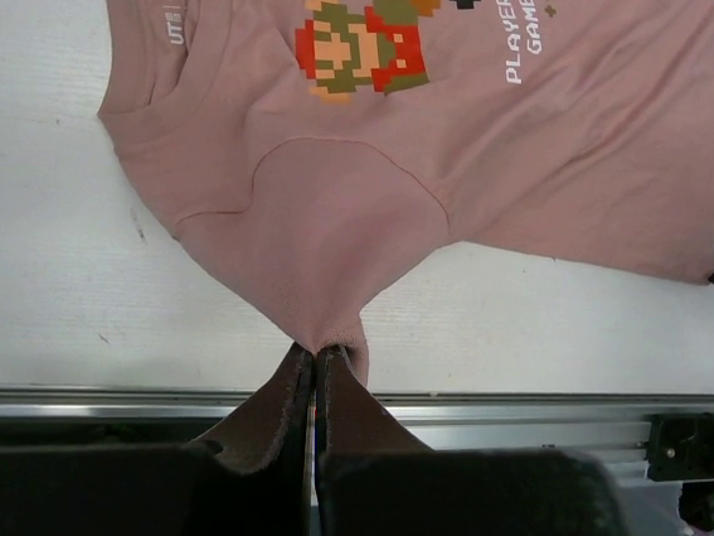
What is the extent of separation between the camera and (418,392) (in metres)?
0.43

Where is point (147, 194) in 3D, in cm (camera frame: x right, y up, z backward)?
(-14.2, 5.0, -33.0)

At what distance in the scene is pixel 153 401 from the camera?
1.208 ft

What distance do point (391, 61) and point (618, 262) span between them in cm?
28.7

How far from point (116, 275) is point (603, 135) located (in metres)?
0.42

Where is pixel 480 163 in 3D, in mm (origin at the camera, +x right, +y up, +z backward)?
(98, 83, -390)

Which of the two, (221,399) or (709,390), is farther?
(709,390)

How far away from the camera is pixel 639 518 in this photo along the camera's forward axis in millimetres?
526

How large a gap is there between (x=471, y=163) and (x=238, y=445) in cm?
34.6

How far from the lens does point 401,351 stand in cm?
41.9

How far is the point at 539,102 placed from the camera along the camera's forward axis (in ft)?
1.36

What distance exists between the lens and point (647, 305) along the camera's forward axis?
1.599 ft

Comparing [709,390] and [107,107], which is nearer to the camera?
[107,107]

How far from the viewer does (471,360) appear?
1.444ft

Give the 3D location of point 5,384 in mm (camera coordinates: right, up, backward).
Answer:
(-247, -82, -338)

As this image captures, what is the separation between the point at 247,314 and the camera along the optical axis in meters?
0.38

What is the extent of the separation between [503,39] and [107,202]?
331 millimetres

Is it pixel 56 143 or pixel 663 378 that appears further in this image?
pixel 663 378

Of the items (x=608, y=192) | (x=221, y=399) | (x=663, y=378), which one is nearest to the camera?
(x=221, y=399)

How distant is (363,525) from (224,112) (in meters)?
0.34

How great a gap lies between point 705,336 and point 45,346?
61.1 centimetres

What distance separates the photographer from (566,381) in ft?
1.55

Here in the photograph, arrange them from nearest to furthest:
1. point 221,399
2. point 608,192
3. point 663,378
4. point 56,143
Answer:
point 56,143 < point 221,399 < point 608,192 < point 663,378
